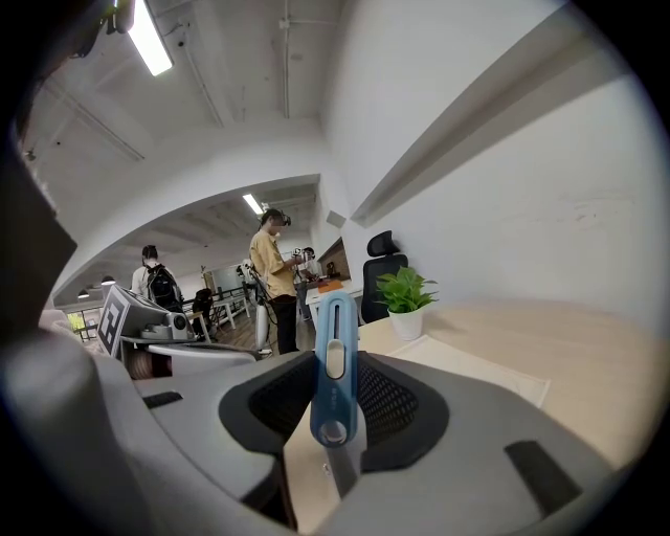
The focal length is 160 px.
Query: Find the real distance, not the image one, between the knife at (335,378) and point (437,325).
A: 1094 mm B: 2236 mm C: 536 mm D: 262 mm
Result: C
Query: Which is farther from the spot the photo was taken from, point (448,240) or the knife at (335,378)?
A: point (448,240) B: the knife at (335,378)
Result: A
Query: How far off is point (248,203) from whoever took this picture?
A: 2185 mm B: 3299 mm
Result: B
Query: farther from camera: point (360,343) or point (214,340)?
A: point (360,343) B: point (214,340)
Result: B
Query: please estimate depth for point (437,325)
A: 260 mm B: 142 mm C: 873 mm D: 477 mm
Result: D
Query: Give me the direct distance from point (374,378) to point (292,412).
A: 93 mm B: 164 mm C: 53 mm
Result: C
